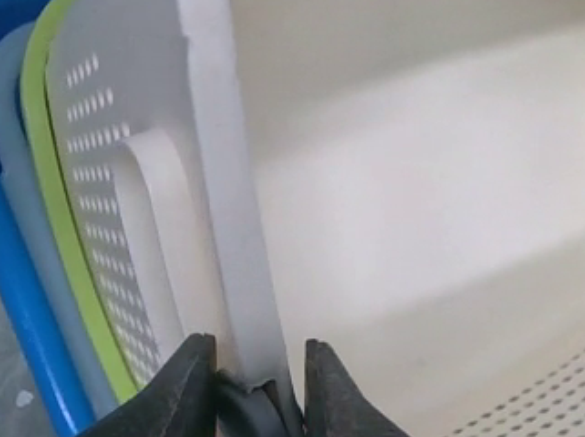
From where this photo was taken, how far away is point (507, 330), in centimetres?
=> Roughly 40 centimetres
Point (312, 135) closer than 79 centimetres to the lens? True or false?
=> True
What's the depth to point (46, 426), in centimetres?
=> Roughly 44 centimetres
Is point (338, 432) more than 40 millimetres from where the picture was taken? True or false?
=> True
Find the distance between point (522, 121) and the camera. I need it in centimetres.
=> Roughly 41 centimetres
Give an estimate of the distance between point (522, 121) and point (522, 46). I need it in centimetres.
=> Roughly 4 centimetres
